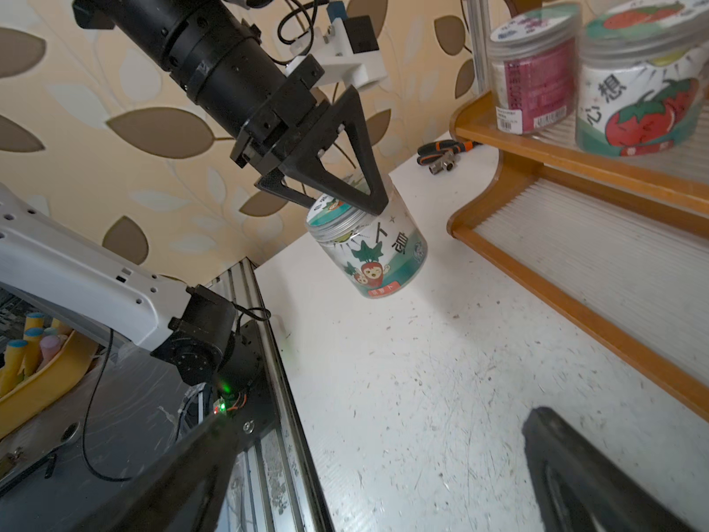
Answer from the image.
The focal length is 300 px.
(1) I need to center on the tomato-lidded seed container at pixel (652, 45). Shift left or right? Reply in plain English.
Solution: To center on the tomato-lidded seed container at pixel (652, 45), the arm must translate right.
(2) From where this photo was taken, how far away is the tomato-lidded seed container at pixel (652, 45)? Answer in centimeters. Reply in plain English.
Solution: From the lens, the tomato-lidded seed container at pixel (652, 45) is about 19.1 cm away.
(3) How far is the strawberry jar at pixel (374, 246) from my fingertips? Answer in centimeters. Reply in plain English.
Solution: From the end effector fingertips to the strawberry jar at pixel (374, 246) it is 17.1 cm.
